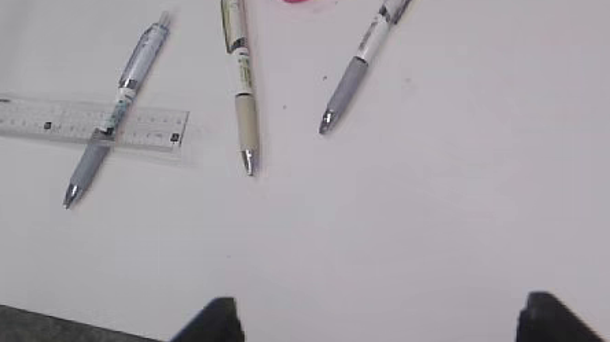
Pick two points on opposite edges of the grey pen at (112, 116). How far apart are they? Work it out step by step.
Real size ~ 15.1 cm
Edge pixels: (67, 208), (165, 13)
Size in pixels = sqrt((165 - 67)**2 + (208 - 13)**2) = 218 px
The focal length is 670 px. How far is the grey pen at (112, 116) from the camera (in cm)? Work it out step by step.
Depth = focal length * real size / size in pixels = 670 * 15.1 / 218 = 46.4 cm
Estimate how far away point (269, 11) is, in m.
0.468
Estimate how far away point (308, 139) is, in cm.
44.0
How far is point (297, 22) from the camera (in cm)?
46.3
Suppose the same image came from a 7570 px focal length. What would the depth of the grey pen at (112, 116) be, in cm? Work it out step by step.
Depth = focal length * real size / size in pixels = 7570 * 15.1 / 218 = 524.3 cm
